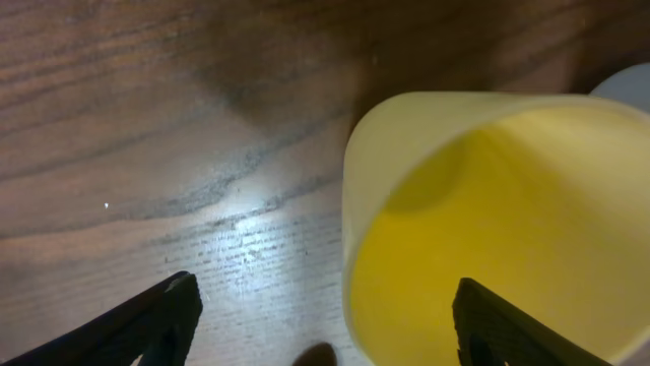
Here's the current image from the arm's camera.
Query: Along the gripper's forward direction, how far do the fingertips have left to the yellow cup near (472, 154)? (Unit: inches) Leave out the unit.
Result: 2.4
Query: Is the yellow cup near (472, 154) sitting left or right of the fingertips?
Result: right
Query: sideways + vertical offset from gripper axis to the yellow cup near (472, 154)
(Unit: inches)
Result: right: 2.5, up: 0.9
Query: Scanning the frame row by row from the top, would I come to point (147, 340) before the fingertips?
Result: no
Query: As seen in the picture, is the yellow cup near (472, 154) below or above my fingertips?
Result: above
